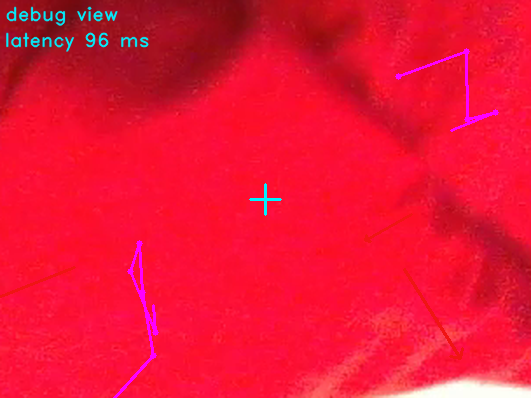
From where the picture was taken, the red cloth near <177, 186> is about 16 cm away.
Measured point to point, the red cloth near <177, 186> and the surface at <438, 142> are 8 cm apart.
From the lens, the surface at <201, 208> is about 16 cm away.
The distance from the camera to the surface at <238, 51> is 16 cm.
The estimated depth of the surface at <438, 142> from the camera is 20 cm.
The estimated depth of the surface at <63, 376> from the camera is 16 cm.
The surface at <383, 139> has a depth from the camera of 18 cm.
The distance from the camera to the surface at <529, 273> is 24 cm.
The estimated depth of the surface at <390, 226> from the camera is 19 cm.
